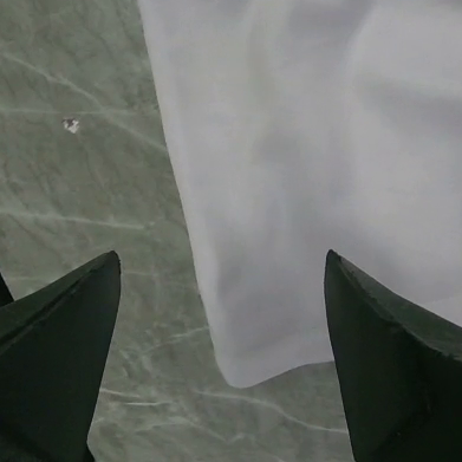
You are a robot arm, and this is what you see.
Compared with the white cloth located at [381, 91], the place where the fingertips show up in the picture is lower.
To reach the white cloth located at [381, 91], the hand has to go right.
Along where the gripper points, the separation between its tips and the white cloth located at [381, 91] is 7.3 cm.
